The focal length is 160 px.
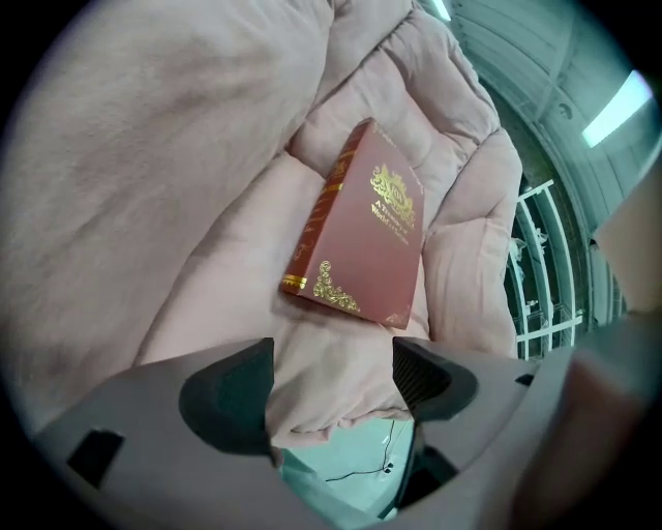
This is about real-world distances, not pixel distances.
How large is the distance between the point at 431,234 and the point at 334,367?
35.5 cm

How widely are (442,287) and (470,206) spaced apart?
0.708 ft

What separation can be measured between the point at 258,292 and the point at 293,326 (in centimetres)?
4.1

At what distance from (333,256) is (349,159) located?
11.4cm

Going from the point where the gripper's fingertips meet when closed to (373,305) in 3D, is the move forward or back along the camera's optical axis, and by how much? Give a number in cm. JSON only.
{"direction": "forward", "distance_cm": 5.0}

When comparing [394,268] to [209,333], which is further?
[394,268]

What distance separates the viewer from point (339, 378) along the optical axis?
0.134m

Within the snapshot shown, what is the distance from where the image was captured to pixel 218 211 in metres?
0.095

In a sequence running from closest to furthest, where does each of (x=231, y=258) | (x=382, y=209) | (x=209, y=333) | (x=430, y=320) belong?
(x=209, y=333), (x=231, y=258), (x=382, y=209), (x=430, y=320)

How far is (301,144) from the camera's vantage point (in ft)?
0.675

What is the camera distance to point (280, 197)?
16.2cm

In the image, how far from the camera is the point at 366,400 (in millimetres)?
144

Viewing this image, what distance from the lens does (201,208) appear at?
7.3 cm

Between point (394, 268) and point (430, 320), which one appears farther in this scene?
point (430, 320)

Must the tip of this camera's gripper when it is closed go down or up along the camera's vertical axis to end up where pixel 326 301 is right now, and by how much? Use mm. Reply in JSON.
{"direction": "up", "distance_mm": 20}

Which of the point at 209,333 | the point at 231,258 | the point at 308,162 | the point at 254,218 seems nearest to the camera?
the point at 209,333

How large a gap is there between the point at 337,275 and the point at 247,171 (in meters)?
0.115

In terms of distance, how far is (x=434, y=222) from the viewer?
0.340 metres

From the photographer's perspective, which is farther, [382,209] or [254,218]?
[382,209]

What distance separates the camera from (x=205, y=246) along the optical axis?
9.7 cm

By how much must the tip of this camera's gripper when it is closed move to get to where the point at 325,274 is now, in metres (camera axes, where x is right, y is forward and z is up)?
(-0.014, 0.018, 0.042)

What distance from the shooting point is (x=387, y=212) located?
0.183 m

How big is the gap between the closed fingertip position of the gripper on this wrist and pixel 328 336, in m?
0.042

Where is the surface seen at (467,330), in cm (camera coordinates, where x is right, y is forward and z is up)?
(22.6, 20.4, -11.7)

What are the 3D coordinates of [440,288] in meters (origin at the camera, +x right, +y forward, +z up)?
(0.210, 0.270, -0.053)

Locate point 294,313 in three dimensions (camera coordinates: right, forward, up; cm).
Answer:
(-3.4, 13.0, -4.5)

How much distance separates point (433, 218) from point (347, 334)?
0.347 metres
